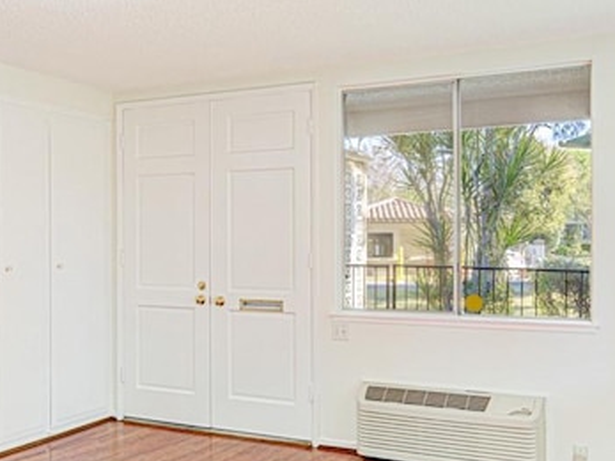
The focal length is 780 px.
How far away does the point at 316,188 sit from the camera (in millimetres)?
4998

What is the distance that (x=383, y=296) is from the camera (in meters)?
4.89

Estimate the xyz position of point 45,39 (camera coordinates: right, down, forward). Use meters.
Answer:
(-1.41, -1.02, 4.14)

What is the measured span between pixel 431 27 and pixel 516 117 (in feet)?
2.72

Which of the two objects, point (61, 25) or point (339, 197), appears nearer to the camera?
point (61, 25)

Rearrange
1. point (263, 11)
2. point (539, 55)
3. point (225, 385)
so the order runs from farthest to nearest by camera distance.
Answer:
point (225, 385), point (539, 55), point (263, 11)

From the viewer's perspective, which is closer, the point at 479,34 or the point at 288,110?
the point at 479,34

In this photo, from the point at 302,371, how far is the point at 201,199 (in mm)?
1362

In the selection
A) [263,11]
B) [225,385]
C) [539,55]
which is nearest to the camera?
[263,11]

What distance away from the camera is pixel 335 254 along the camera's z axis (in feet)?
16.3

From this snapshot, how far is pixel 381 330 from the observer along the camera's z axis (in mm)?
4801

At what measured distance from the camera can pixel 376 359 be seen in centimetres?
482

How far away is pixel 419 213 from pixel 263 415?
5.55 feet

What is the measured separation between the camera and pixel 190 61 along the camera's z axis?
4699 mm

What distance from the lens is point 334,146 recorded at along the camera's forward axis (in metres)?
4.98

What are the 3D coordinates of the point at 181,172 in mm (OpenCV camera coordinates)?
(-883, -403, 5427)

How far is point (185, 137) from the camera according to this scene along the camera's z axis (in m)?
5.42

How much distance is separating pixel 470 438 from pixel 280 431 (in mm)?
1315

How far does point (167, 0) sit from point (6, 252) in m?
2.10

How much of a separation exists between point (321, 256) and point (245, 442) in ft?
4.34

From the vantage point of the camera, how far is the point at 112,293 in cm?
567

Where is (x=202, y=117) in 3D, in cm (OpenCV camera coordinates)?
(-72, -77, 536)
